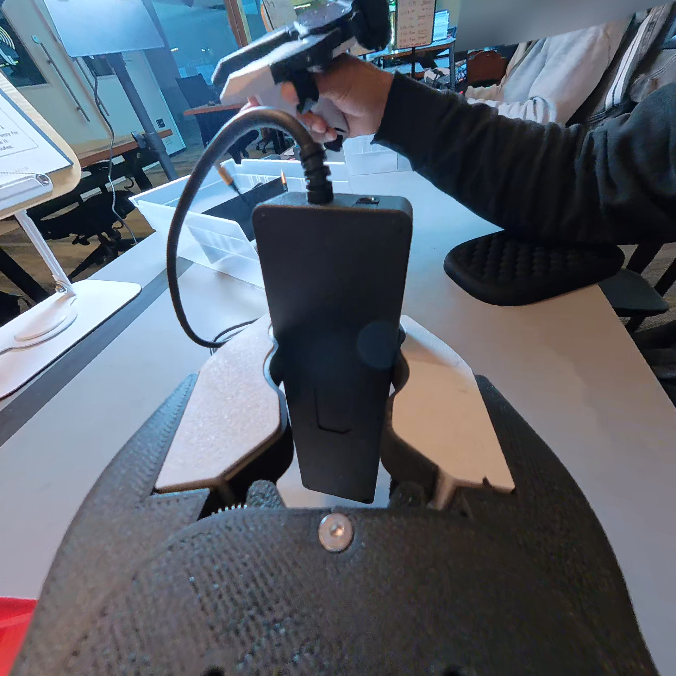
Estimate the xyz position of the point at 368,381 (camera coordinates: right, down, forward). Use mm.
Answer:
(12, 17, 108)

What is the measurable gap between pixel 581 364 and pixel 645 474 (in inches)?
3.55

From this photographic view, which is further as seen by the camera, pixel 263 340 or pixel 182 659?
pixel 263 340

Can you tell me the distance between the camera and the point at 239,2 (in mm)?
3829

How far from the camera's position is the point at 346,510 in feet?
0.174

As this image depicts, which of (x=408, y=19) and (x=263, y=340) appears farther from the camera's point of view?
(x=408, y=19)

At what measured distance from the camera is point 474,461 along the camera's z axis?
0.066 meters

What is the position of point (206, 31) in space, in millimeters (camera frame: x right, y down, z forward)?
(-1890, -4421, 4086)

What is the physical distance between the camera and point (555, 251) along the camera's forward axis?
33.0 cm

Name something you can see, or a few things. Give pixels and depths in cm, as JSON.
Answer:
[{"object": "tray", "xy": [205, 226], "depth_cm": 36.5}, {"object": "stand", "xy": [55, 311], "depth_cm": 42.1}, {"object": "hub", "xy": [331, 329], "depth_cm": 9.9}, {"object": "table", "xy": [512, 365], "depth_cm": 25.2}]

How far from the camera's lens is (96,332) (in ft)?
1.250

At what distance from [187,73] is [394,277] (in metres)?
6.540

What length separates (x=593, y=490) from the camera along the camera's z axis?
0.588 feet

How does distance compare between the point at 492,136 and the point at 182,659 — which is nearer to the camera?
the point at 182,659

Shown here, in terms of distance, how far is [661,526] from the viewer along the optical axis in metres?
0.162

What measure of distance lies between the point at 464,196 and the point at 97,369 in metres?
0.479

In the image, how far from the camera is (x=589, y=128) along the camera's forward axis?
70.9 cm

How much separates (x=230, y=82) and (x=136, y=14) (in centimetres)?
53.3
